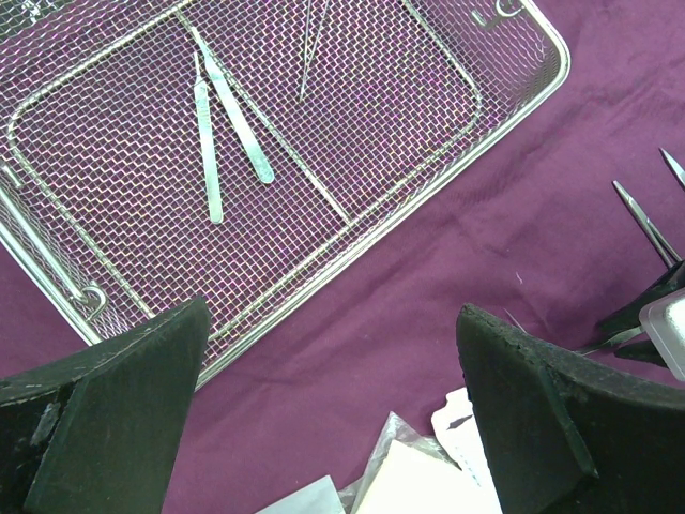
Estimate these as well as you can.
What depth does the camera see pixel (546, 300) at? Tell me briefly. 33.4 cm.
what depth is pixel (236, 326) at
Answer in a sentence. The depth is 29.4 cm.
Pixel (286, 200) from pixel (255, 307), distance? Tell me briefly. ~8.1 cm
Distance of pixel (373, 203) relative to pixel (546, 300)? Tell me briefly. Close to 16.0 cm.
